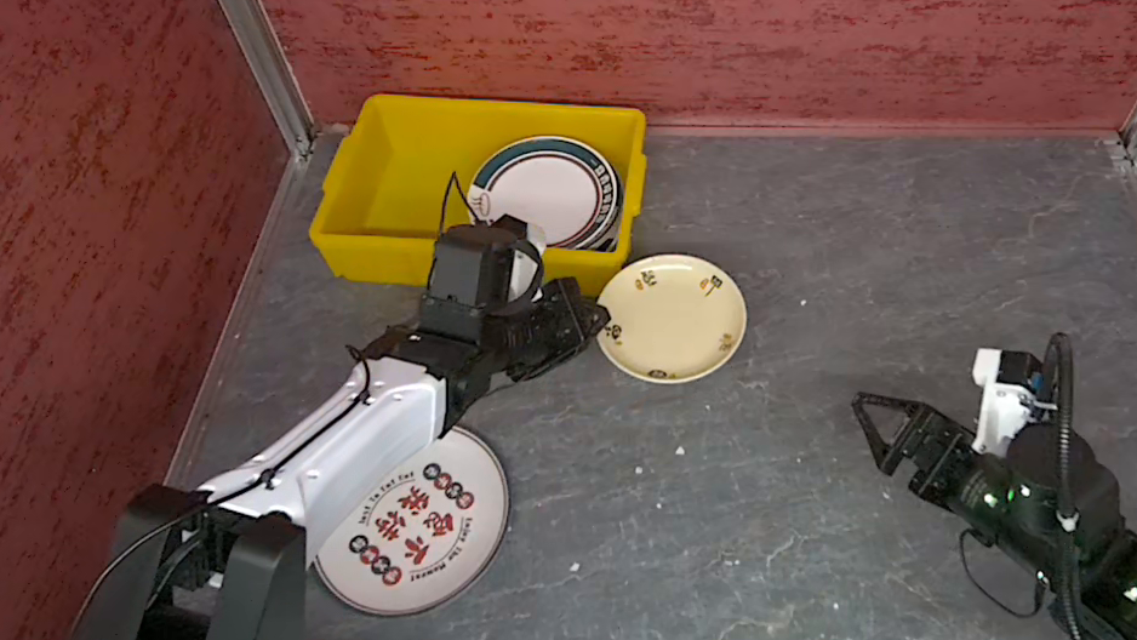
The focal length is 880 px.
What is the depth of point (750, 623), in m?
0.828
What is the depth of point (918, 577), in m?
0.859
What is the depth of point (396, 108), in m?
1.162
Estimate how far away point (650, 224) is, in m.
1.141
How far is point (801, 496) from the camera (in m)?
0.908
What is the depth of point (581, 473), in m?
0.921
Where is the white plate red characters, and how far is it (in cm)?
(433, 541), 86.8 cm
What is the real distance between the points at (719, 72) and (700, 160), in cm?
12.5
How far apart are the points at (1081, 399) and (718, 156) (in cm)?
54.9
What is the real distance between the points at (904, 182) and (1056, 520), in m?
0.662
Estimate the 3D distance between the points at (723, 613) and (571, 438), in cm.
24.0
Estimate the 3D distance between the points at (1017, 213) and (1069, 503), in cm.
64.8
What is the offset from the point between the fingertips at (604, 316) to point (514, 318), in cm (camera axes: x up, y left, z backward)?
1.4, 6.6, 13.0
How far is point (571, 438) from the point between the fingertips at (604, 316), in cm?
15.6
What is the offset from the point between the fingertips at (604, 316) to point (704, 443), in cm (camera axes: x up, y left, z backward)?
-14.4, -10.4, -6.1
